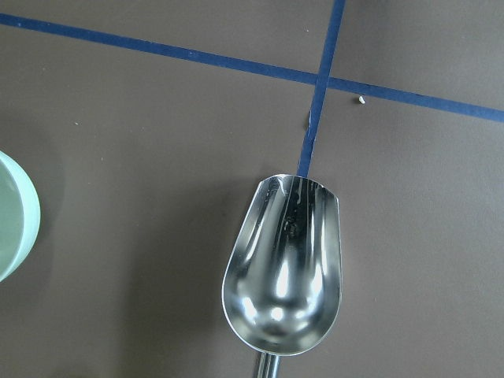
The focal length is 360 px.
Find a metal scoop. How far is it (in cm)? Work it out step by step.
Pixel: (282, 279)
Endpoints: (281, 175), (281, 355)
Span in pixels = 355 - 175 = 180 px
True span: about 15.1 cm
Distance from the camera = focal length * true span / span in pixels = 360 * 15.1 / 180 = 30.2 cm
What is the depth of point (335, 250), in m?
0.32
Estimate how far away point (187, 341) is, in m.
0.34
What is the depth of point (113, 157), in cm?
33.8
